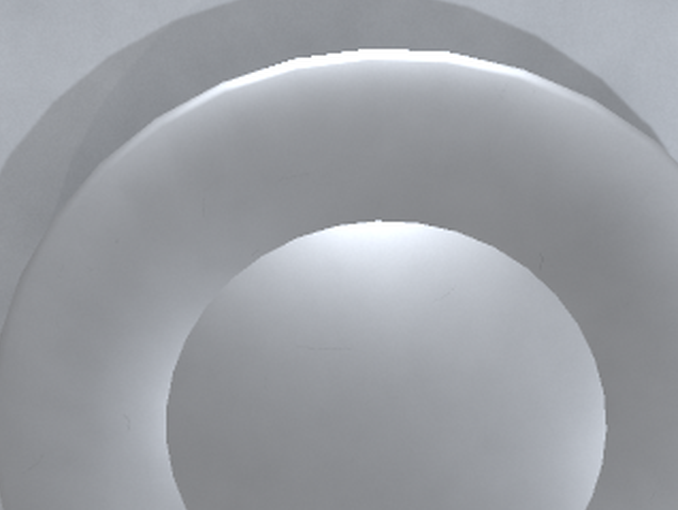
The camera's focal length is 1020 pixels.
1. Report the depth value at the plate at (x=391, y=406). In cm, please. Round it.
Roughly 32 centimeters from the viewpoint.
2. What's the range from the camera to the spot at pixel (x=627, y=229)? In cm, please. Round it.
Maybe 30 centimeters.
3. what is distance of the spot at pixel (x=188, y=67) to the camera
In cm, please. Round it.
The camera is 30 centimeters from the spot at pixel (x=188, y=67).
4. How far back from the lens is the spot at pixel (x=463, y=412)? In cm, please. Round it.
Depth: 32 centimeters.
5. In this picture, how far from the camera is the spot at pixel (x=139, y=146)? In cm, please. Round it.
The depth is 29 centimeters.
